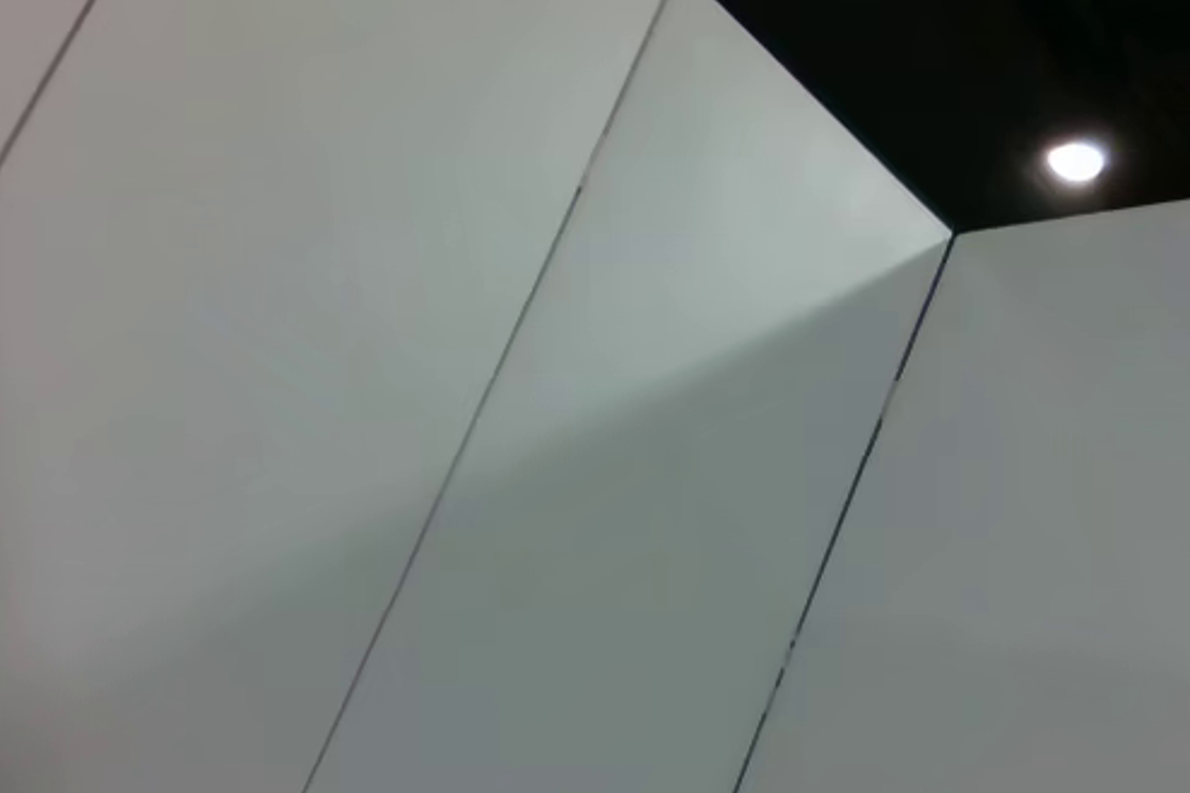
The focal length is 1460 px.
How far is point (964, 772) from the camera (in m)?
1.097
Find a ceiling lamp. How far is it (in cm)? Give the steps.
Position in the image: (1077, 160)
Opposite edges: (1044, 163), (1109, 163)
Span in pixels = 1109 - 1044 = 65 px
Physical span ≈ 14.3 cm
Depth = focal length · physical span / span in pixels = 1460 · 14.3 / 65 = 321.2 cm
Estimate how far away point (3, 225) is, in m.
0.885
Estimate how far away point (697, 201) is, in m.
1.183
